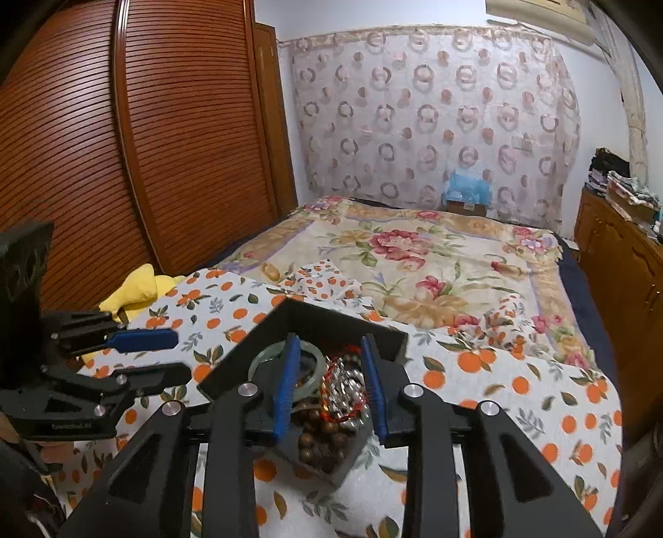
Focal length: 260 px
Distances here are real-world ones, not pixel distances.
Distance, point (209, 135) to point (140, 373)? roughly 106.0 centimeters
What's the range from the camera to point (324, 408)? roughly 17.2 centimeters
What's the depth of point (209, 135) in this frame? roughly 85.1 centimeters
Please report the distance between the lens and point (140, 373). roughly 11.4 centimeters
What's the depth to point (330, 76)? roughly 156.5 centimeters
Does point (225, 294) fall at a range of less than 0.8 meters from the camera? yes
